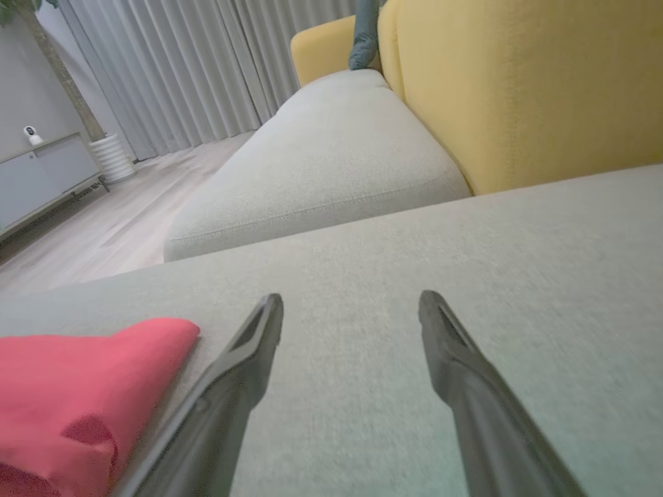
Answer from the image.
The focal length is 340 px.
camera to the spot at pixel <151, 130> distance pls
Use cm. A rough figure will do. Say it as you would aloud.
three hundred sixty-nine centimetres

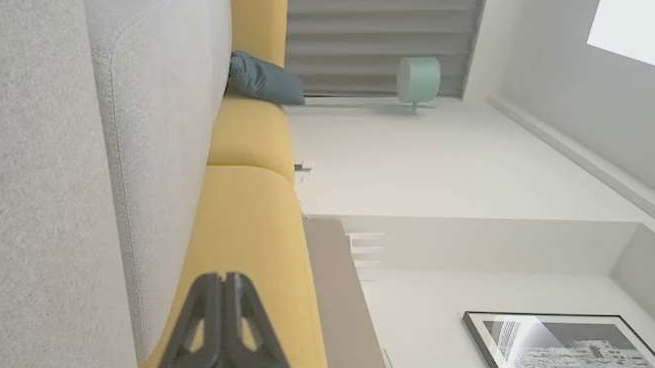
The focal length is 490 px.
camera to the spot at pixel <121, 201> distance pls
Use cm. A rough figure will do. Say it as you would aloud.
sixty centimetres

